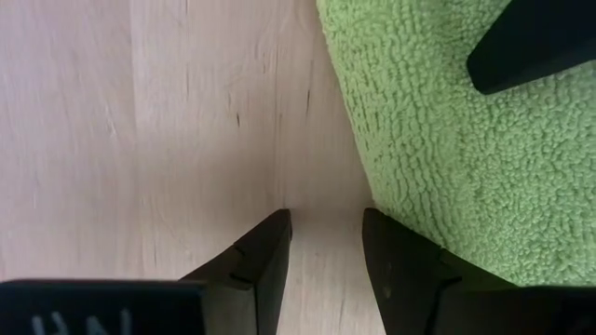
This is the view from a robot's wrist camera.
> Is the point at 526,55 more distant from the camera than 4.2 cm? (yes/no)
yes
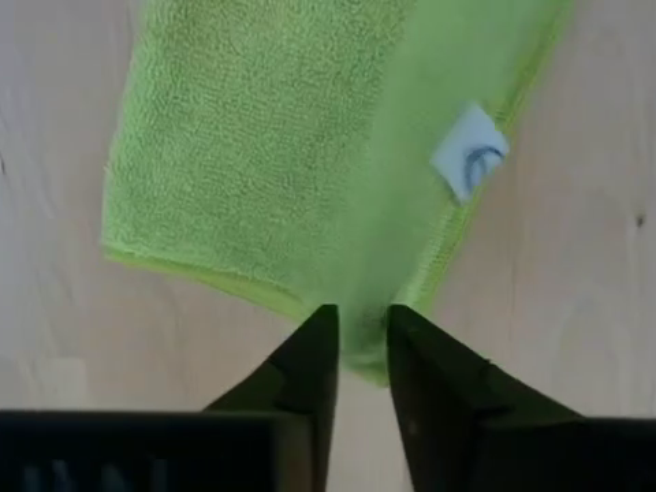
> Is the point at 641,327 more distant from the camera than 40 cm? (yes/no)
no
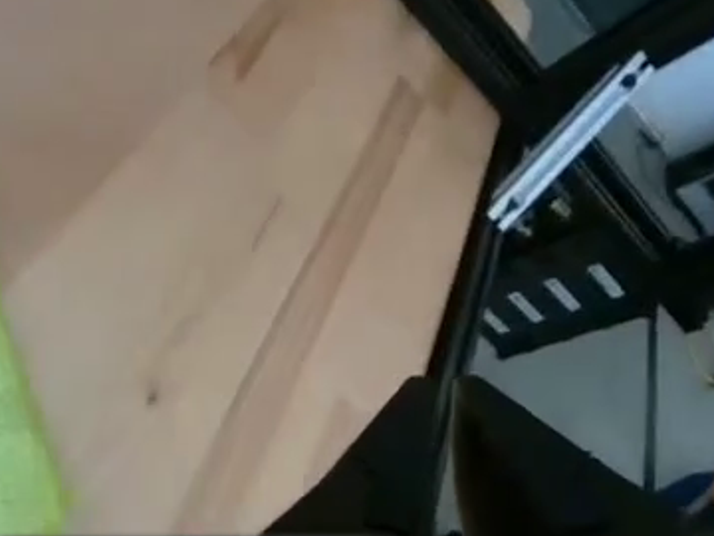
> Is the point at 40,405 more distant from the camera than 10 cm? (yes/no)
yes
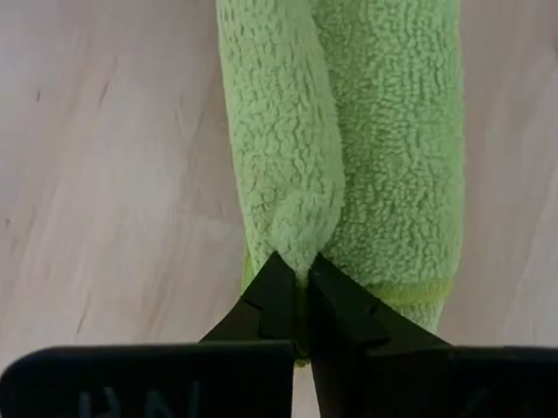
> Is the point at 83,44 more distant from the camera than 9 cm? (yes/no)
yes
